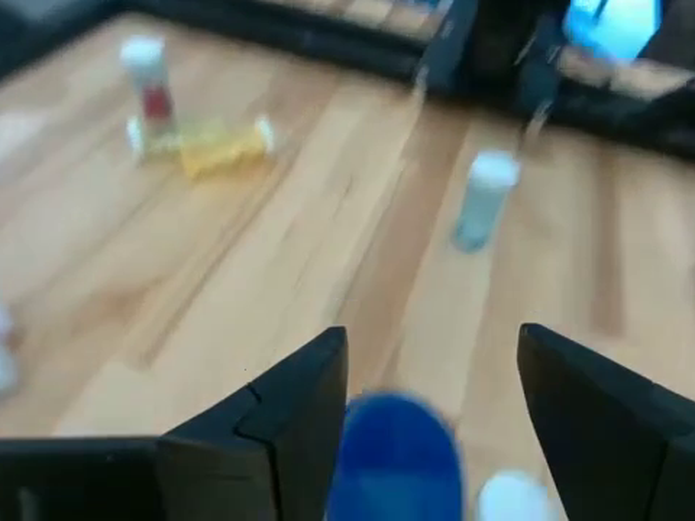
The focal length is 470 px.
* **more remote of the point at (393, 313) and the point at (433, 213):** The point at (433, 213)
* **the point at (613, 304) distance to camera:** 28.3cm
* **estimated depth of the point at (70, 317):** 25.9cm
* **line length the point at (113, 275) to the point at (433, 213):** 20.3cm
